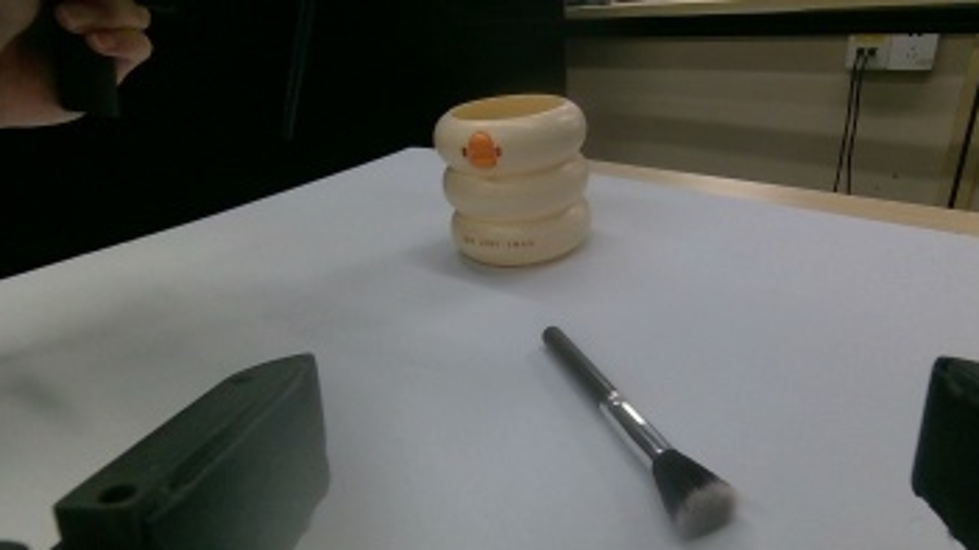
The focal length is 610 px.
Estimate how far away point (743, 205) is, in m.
0.479
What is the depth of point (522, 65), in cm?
129.6
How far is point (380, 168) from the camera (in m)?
0.675
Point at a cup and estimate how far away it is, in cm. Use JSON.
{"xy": [514, 182], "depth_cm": 38.3}
